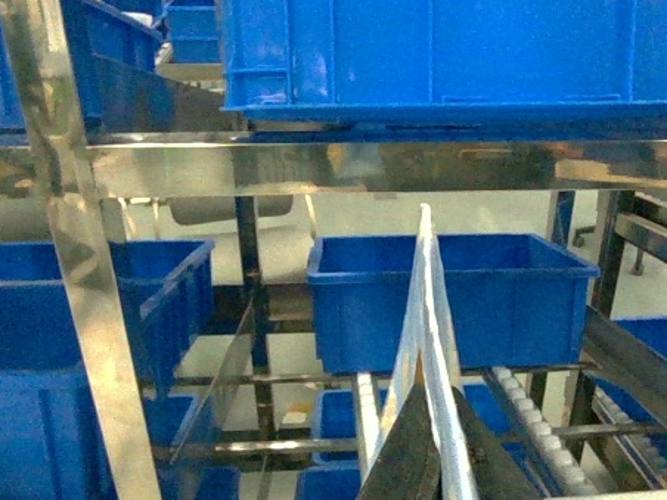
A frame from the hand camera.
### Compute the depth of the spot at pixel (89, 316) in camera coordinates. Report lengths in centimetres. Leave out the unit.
45.3

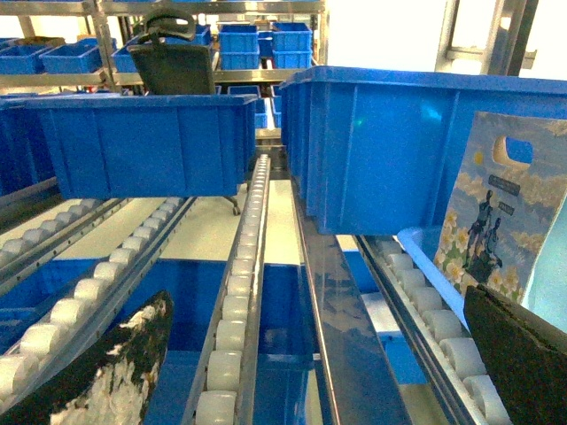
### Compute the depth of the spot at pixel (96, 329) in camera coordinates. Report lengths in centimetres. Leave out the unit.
32.5

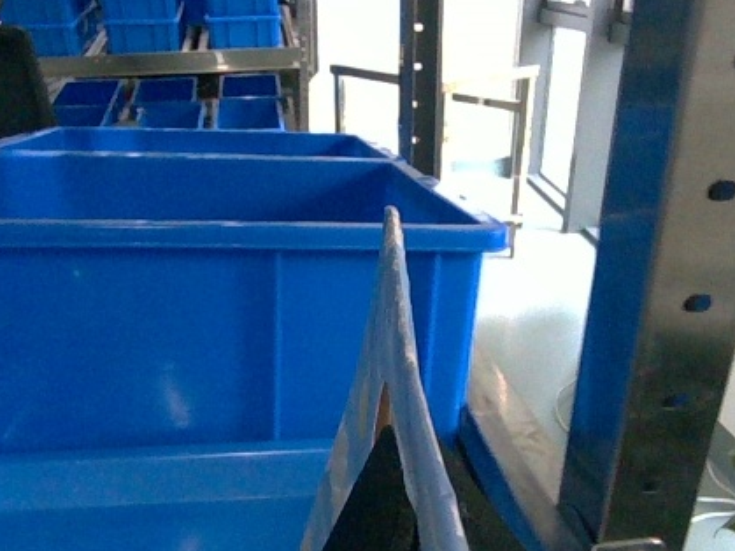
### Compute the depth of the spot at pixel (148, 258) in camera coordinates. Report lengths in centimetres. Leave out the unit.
40.0

